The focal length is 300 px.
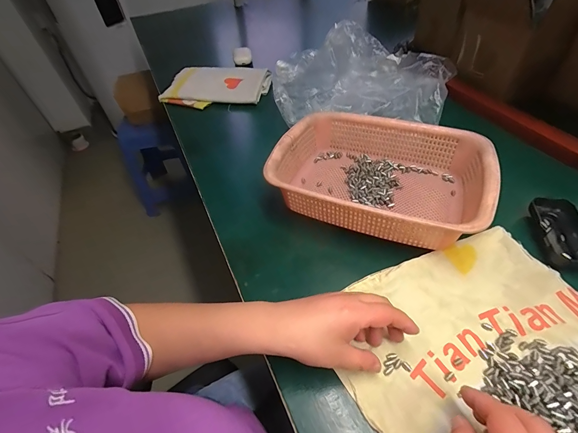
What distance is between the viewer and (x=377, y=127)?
502 mm

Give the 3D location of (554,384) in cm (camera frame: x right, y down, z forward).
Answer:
(24.8, 15.7, 28.0)

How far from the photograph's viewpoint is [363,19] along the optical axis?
1.404 m

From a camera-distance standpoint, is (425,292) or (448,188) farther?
(448,188)

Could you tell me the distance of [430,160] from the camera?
0.495 meters

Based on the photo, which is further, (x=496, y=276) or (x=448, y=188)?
(x=448, y=188)

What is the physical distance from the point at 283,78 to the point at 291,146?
0.861ft

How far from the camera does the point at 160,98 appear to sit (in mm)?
753

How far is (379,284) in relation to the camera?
0.369m

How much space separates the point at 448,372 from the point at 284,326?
176mm

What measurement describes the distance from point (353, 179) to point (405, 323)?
26.5cm

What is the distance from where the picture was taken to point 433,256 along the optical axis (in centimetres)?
38.1

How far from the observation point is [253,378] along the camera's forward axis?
1.683ft

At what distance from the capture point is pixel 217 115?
71.7 centimetres

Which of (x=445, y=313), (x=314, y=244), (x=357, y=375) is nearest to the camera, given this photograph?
(x=357, y=375)

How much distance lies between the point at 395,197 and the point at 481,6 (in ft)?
1.669

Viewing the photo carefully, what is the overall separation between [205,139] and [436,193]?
0.530 metres

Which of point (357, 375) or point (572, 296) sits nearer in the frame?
point (357, 375)

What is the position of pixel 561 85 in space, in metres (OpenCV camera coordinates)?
(0.564, -0.271, 0.622)

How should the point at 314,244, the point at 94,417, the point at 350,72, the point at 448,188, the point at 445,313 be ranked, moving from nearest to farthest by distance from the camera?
the point at 94,417, the point at 445,313, the point at 314,244, the point at 448,188, the point at 350,72

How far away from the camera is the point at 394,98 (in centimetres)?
55.7

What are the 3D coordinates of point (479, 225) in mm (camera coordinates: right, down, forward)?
(206, 10, 325)

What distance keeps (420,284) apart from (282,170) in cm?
24.6
